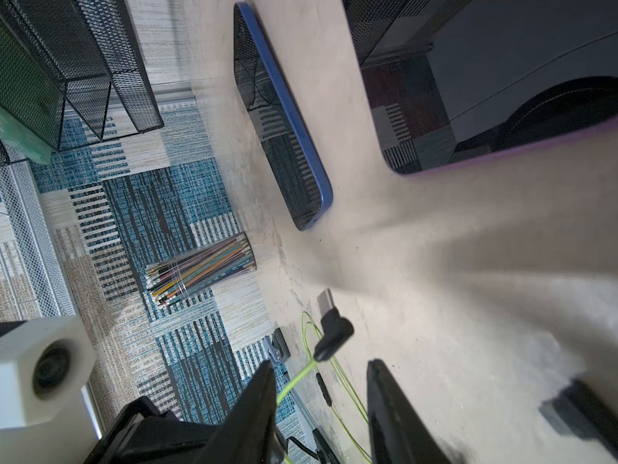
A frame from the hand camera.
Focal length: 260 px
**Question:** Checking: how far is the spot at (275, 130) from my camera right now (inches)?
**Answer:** approximately 8 in

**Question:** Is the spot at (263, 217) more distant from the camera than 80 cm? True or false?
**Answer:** false

